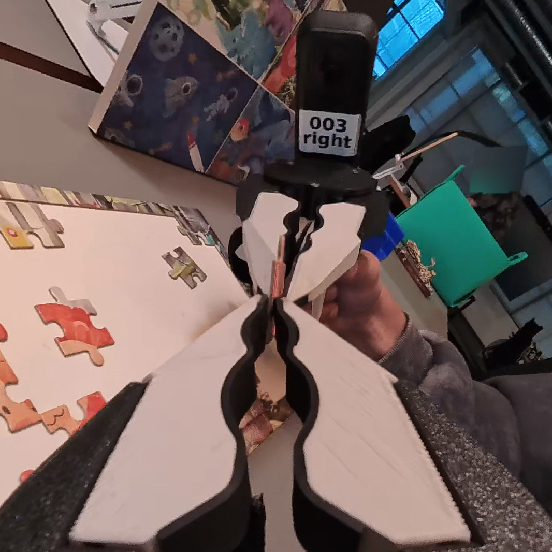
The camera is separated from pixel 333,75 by 10 inches.
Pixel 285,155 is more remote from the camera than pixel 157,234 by 10 inches.
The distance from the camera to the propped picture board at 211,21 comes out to 15 inches.
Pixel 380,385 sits 4 inches from the camera.
